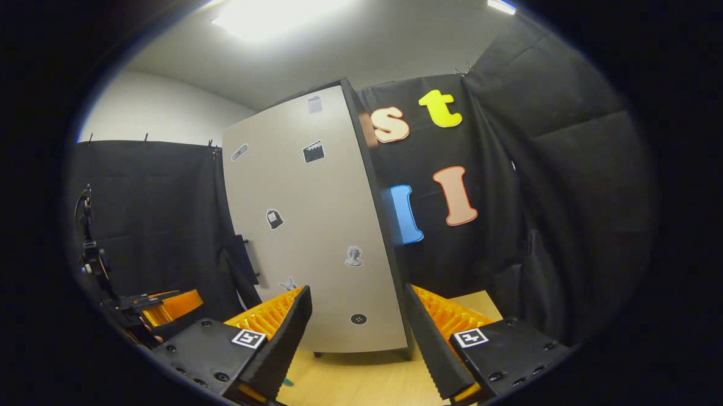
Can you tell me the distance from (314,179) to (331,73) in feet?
8.414

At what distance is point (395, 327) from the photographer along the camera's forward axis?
334 mm

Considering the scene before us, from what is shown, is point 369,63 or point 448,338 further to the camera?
point 369,63

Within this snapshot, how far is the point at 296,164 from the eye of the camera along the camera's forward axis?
14.62 inches

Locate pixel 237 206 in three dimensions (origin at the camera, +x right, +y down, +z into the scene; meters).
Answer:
(-0.306, 0.007, 0.416)

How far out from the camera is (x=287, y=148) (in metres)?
0.376

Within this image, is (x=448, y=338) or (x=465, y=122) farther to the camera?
(x=465, y=122)

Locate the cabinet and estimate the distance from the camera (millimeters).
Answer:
(313,226), 366 millimeters

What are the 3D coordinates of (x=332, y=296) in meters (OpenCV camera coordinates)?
(-0.060, 0.222, 0.364)

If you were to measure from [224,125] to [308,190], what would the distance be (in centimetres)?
270.4

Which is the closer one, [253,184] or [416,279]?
[253,184]

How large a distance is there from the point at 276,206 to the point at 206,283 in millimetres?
1164

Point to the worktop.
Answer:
[356,385]

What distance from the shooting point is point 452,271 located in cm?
79.6

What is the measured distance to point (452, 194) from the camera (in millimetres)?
799

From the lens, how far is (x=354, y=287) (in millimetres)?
352

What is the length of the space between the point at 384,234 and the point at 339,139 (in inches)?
8.45

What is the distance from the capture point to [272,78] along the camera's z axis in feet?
6.383

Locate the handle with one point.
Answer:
[241, 260]

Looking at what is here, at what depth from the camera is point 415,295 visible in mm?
123
